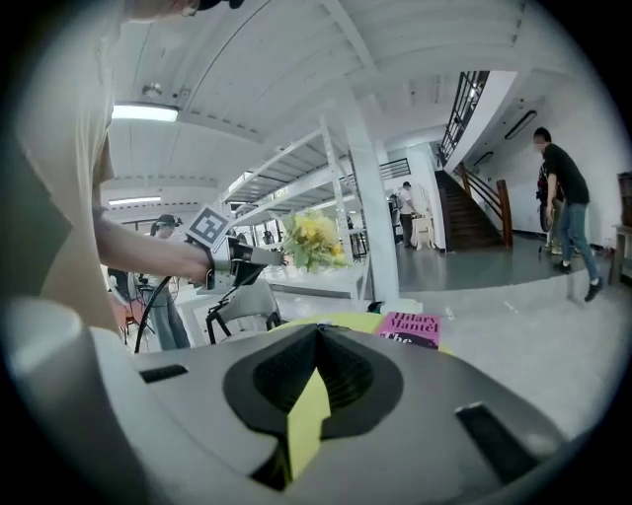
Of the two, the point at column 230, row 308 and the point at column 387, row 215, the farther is the point at column 387, row 215.
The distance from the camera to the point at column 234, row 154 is 2.43 meters.
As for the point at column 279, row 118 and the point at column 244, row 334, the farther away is the point at column 279, row 118.
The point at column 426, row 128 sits 4.70 meters from the camera.
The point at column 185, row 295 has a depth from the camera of 0.98 meters.
